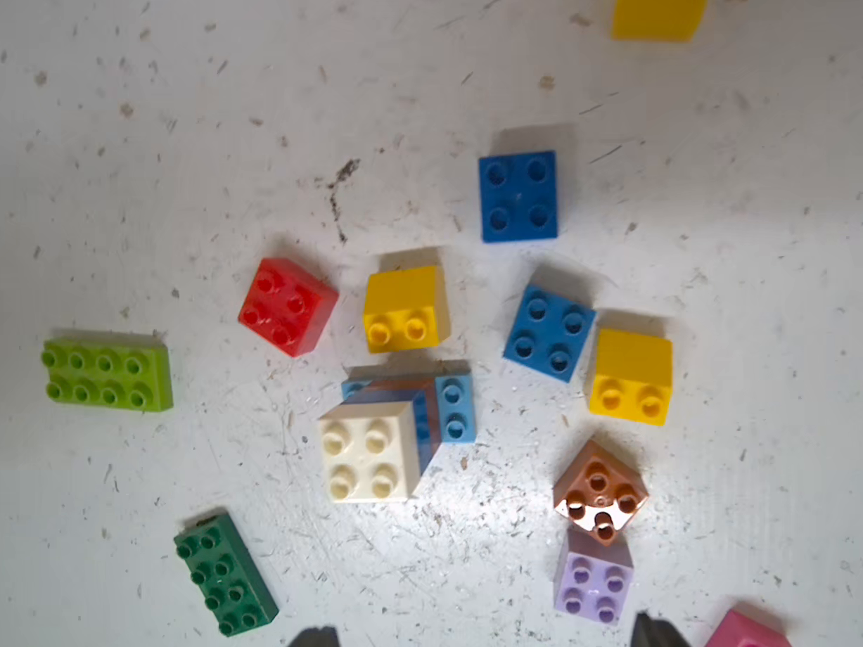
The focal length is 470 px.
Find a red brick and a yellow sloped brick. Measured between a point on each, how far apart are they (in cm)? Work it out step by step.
Red brick: at (287, 307), depth ≈ 21.2 cm
Yellow sloped brick: at (404, 310), depth ≈ 20.0 cm
Offset in the image plane ≈ 5.5 cm
Depth offset = 21.2 - 20.0 = 1.2 cm
Total distance = sqrt(offset in the image plane^2 + depth offset^2) = sqrt(5.5^2 + 1.2^2) = 5.6 cm
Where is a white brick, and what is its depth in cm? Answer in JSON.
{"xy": [367, 451], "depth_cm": 17.0}
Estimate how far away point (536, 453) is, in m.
0.236
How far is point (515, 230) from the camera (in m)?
0.198
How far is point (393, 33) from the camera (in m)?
0.206
